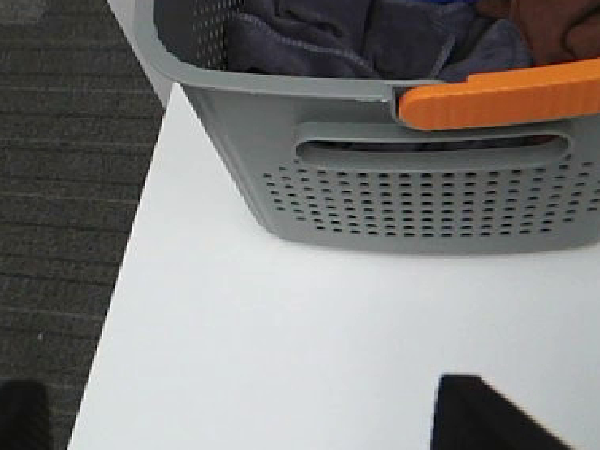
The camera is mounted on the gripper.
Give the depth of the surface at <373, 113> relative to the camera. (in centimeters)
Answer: That's 33.1 centimeters.
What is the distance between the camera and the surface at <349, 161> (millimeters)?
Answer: Around 376 millimeters.
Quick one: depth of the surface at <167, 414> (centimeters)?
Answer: About 46.4 centimeters.
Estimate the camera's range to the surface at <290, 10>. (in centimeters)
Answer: Somewhere near 48.2 centimeters.
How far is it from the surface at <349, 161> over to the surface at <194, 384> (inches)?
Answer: Estimated: 7.1 inches.
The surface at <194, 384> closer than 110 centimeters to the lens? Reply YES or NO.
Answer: YES.
